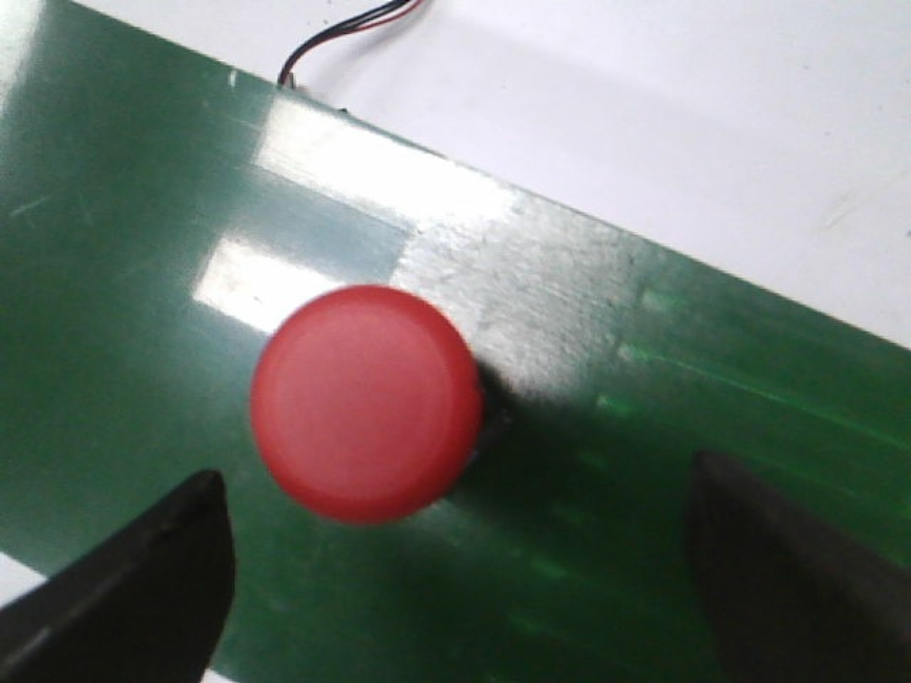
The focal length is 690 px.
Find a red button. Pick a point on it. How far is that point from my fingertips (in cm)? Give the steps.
Where the fingertips would meet: at (464, 515), depth ~ 11.7 cm
Red button: at (365, 401), depth ~ 10.2 cm
Ahead = object depth - fingertip depth = 10.2 - 11.7 = -1.5 cm
Right of the fingertips ~ -1.5 cm
Down from the fingertips ~ -2.1 cm
Straight-line distance = sqrt(ahead**2 + right**2 + down**2) = sqrt((-1.5)**2 + (-1.5)**2 + (-2.1)**2) = 3.0 cm
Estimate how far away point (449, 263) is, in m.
0.191
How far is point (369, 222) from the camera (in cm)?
19.4
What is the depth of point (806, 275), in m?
0.250
